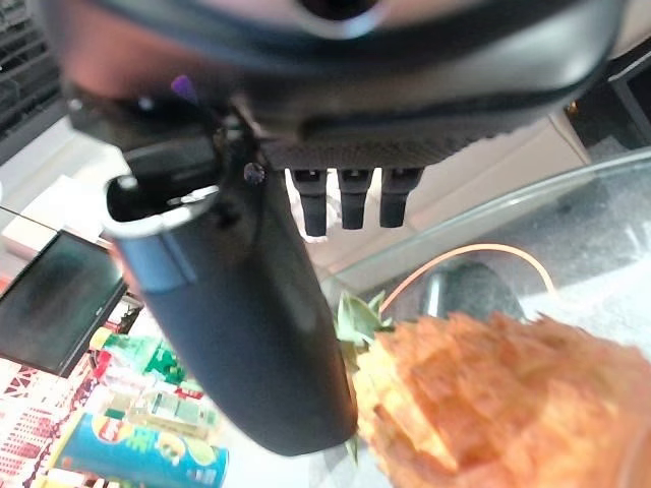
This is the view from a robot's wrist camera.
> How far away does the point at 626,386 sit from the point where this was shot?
approximately 9.4 cm
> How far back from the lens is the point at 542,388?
approximately 9.8 cm
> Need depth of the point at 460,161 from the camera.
approximately 51.1 cm
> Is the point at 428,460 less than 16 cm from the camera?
yes
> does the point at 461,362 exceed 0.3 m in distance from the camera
no
